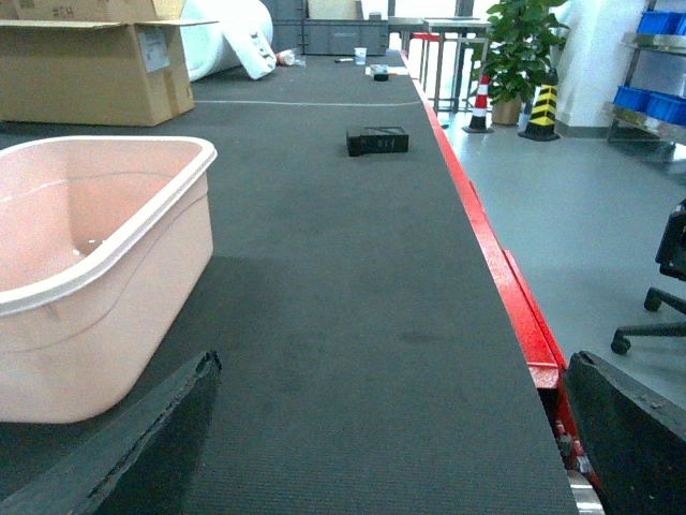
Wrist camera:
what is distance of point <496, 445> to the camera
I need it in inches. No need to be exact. 13 in, roughly.
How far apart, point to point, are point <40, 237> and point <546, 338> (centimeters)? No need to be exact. Just about 57 cm.
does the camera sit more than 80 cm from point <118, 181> No.
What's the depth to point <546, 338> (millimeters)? The camera is 428 mm from point <546, 338>.
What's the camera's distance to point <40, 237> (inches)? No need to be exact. Somewhere near 19 in.
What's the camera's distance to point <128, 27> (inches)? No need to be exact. Around 40 in.
